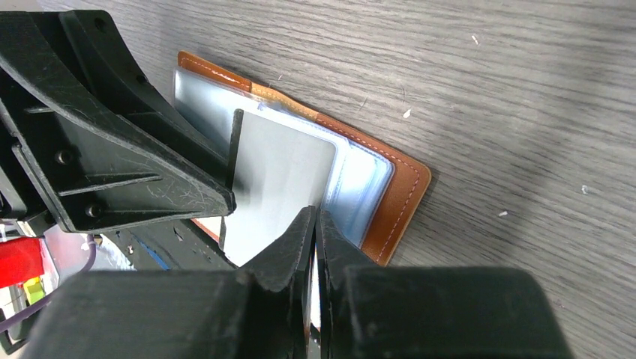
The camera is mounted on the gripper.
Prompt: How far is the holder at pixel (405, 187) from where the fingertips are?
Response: About 4.5 cm from the holder at pixel (405, 187).

